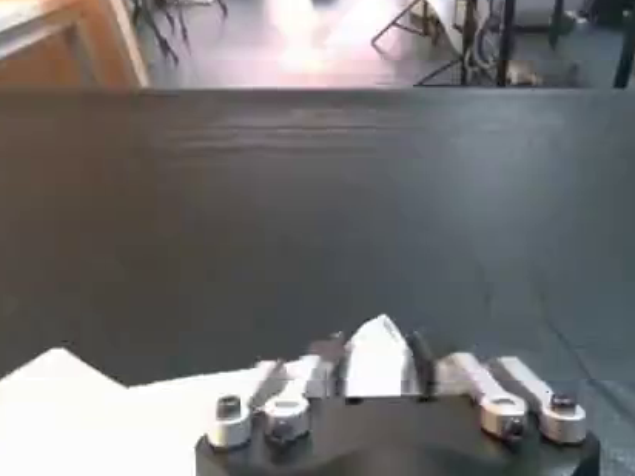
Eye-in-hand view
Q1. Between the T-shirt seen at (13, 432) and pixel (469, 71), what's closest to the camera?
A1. The closer one is the T-shirt seen at (13, 432).

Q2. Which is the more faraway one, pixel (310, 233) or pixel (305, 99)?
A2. Farther: pixel (305, 99)

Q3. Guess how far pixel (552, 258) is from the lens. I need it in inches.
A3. Maybe 10.3 inches.

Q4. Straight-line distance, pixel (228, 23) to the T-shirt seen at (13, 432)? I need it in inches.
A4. Roughly 159.3 inches in a straight line.

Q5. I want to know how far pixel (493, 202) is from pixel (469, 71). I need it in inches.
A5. About 81.5 inches.

